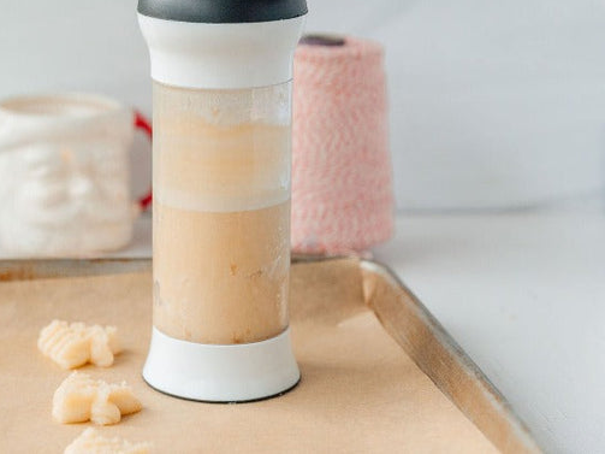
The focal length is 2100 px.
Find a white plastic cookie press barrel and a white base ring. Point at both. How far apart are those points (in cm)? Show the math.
White plastic cookie press barrel: at (221, 52), depth ≈ 88.7 cm
White base ring: at (221, 369), depth ≈ 91.2 cm
Difference in the image plane ≈ 13.7 cm
Depth difference = 91.2 - 88.7 = 2.5 cm
Total distance = √(difference in the image plane² + depth difference²) = √(13.7² + 2.5²) = 13.9 cm
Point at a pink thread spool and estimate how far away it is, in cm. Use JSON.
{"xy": [339, 148], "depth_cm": 110.0}
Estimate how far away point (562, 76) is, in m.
1.20
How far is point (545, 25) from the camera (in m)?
1.19
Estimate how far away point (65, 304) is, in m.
1.03
